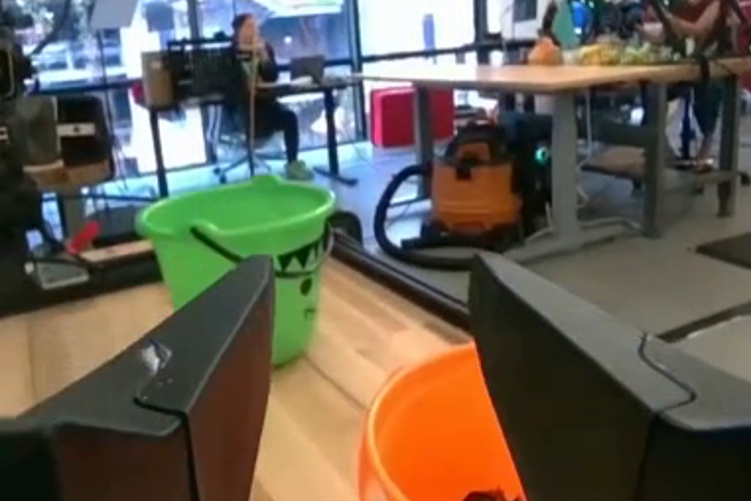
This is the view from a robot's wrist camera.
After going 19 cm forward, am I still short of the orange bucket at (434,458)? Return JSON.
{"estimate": false}
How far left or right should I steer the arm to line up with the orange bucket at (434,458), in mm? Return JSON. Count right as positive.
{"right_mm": 37}
